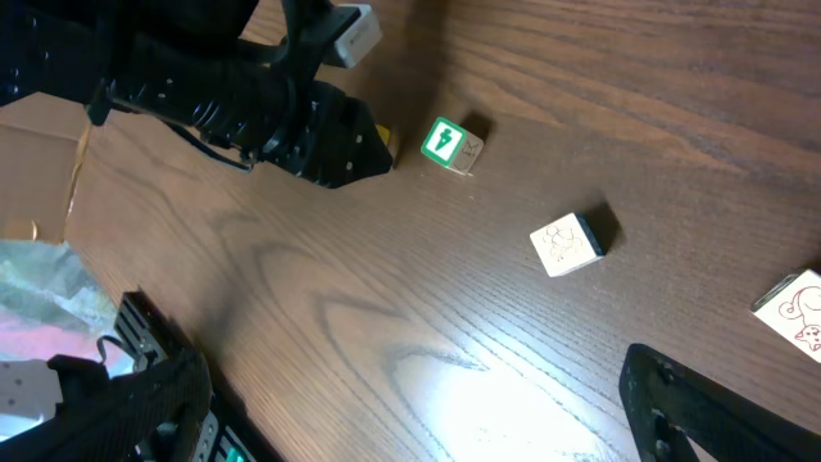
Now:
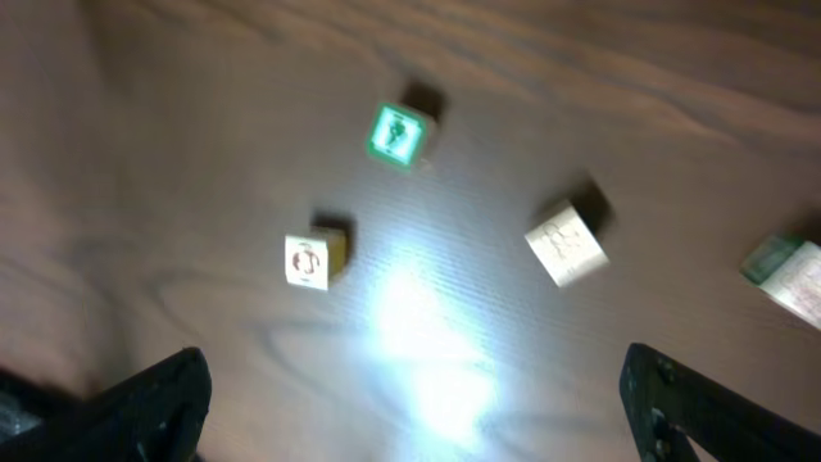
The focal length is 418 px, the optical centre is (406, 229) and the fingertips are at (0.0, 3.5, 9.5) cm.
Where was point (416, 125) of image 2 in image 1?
[460, 136]
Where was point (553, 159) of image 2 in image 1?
[572, 177]
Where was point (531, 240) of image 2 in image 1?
[534, 238]
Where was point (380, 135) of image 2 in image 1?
[432, 141]
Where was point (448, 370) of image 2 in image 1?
[452, 361]
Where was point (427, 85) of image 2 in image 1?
[482, 113]
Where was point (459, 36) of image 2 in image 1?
[511, 78]
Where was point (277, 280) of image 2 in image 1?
[342, 259]
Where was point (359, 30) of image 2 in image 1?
[443, 72]
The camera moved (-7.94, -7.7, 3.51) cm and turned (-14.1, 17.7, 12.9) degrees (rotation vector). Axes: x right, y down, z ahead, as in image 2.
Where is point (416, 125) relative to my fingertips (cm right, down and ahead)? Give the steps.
In image 1: (460, 136)
Lens distortion: small
Corrected for the turn = (460, 136) rotated by (14.1, -17.7, -12.9) degrees = (292, 21)
Parallax in x = 292 - 416 = -124 px
Pixels from centre = 292 - 406 = -114 px
Depth = (focal length * move right - pixels from centre * move ahead) / parallax = (418 * (-7.94) - (-114) * 3.51) / (-124) = (-3318.92 - (-400.14)) / (-124) = -2918.78 / (-124) = 23.5 cm
Right of the camera = (x - centre x) * depth / focal length = (416 - 406) * 23.5 / 418 = 0.6 cm
Down from the camera = (y - centre y) * depth / focal length = (125 - 229) * 23.5 / 418 = -5.8 cm
From the fingertips = (right, down, depth) - fingertips = (0.6, -5.8, 23.5) - (0.0, 3.5, 9.5) = (0.6, -9.3, 14.0) cm
If I closed now, would that point be between the fingertips? no
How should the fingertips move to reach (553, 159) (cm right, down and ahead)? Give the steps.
In image 1: (572, 177)
Lens distortion: small
Corrected for the turn = (572, 177) rotated by (14.1, -17.7, -12.9) degrees = (415, 52)
Parallax in x = 415 - 553 = -138 px
Pixels from centre = 415 - 406 = 9 px
Depth = (focal length * move right - pixels from centre * move ahead) / parallax = (418 * (-7.94) - 9 * 3.51) / (-138) = (-3318.92 - 31.59) / (-138) = -3350.51 / (-138) = 24.3 cm
Right of the camera = (x - centre x) * depth / focal length = (553 - 406) * 24.3 / 418 = 8.5 cm
Down from the camera = (y - centre y) * depth / focal length = (159 - 229) * 24.3 / 418 = -4.1 cm
From the fingertips = (right, down, depth) - fingertips = (8.5, -4.1, 24.3) - (0.0, 3.5, 9.5) = (8.5, -7.6, 14.8) cm
If I closed now, would that point be between the fingertips? no
